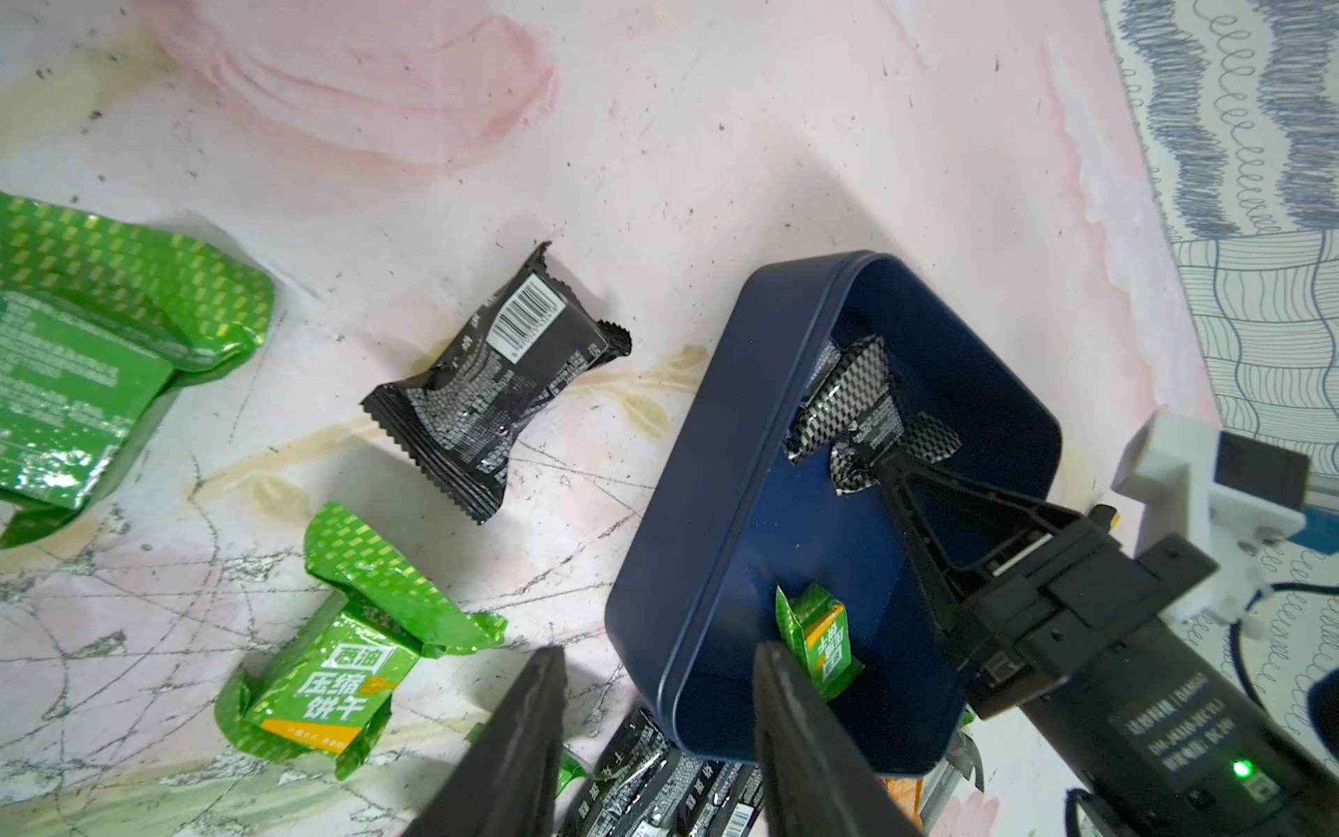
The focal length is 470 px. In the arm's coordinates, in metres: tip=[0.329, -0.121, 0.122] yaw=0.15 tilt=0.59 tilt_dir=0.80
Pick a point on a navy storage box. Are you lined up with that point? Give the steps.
Navy storage box: at (699, 582)
Spot straight below the gripper: (537, 511)
Offset right in the image ≈ 0.043 m
Offset up in the image ≈ -0.015 m
Image right, in the arm's axes = (cos(yaw), sin(yaw)) = (cos(0.15), sin(0.15)) = (0.989, 0.149)
Image up, in the arm's axes = (-sin(yaw), cos(yaw)) = (-0.149, 0.989)
Move = offset right * image right + offset up * image up = 0.043 * (0.989, 0.149) + (-0.015) * (-0.149, 0.989) = (0.045, -0.008) m
New position = tip + move = (0.329, -0.121) + (0.045, -0.008) = (0.374, -0.129) m
Length of the move = sqrt(0.045^2 + (-0.008)^2) = 0.046 m
Lined up (within 0.02 m)? 0.046 >= 0.02, so no
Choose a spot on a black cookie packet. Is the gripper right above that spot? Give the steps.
Black cookie packet: at (453, 413)
Spot straight below the gripper: (537, 511)
Offset right in the image ≈ -0.030 m
Offset up in the image ≈ 0.042 m
Image right, in the arm's axes = (cos(yaw), sin(yaw)) = (cos(0.15), sin(0.15)) = (0.989, 0.149)
Image up, in the arm's axes = (-sin(yaw), cos(yaw)) = (-0.149, 0.989)
Move = offset right * image right + offset up * image up = -0.030 * (0.989, 0.149) + 0.042 * (-0.149, 0.989) = (-0.036, 0.037) m
New position = tip + move = (0.329, -0.121) + (-0.036, 0.037) = (0.293, -0.084) m
Length of the move = sqrt((-0.036)^2 + 0.037^2) = 0.052 m
Lined up (within 0.02 m)? 0.052 >= 0.02, so no
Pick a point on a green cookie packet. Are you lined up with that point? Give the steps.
Green cookie packet: at (132, 315)
Spot straight below the gripper: (537, 511)
Offset right in the image ≈ -0.105 m
Offset up in the image ≈ 0.069 m
Image right, in the arm's axes = (cos(yaw), sin(yaw)) = (cos(0.15), sin(0.15)) = (0.989, 0.149)
Image up, in the arm's axes = (-sin(yaw), cos(yaw)) = (-0.149, 0.989)
Move = offset right * image right + offset up * image up = -0.105 * (0.989, 0.149) + 0.069 * (-0.149, 0.989) = (-0.114, 0.053) m
New position = tip + move = (0.329, -0.121) + (-0.114, 0.053) = (0.215, -0.068) m
Length of the move = sqrt((-0.114)^2 + 0.053^2) = 0.126 m
Lined up (within 0.02 m)? 0.126 >= 0.02, so no
